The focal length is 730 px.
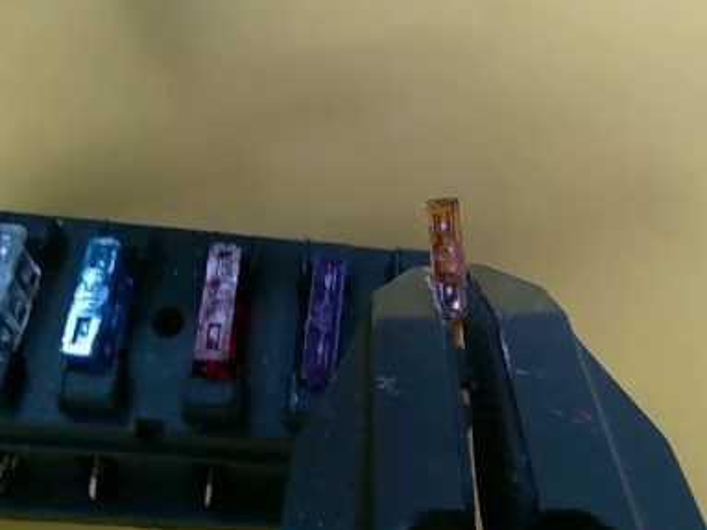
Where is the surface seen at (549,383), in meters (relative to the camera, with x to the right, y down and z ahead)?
(0.019, 0.011, 0.069)

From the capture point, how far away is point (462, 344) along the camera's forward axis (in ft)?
0.281

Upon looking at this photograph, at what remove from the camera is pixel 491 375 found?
7.2 cm

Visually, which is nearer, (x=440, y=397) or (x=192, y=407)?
(x=440, y=397)

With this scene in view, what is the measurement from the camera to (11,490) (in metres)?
0.114

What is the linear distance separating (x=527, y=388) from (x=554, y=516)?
0.013m

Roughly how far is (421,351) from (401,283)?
2.2 cm

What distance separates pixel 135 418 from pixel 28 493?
26 millimetres

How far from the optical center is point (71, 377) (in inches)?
4.03

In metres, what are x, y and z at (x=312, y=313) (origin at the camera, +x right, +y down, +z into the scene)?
(-0.006, 0.007, 0.111)

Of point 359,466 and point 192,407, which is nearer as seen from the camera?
point 359,466

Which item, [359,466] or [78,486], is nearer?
[359,466]

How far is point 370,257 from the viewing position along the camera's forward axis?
4.85 inches

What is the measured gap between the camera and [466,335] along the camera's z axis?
0.287 feet

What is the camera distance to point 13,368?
105 mm

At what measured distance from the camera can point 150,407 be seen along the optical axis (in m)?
0.104

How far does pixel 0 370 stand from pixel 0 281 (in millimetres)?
12

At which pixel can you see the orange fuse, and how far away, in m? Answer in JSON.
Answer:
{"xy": [443, 240], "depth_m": 0.102}
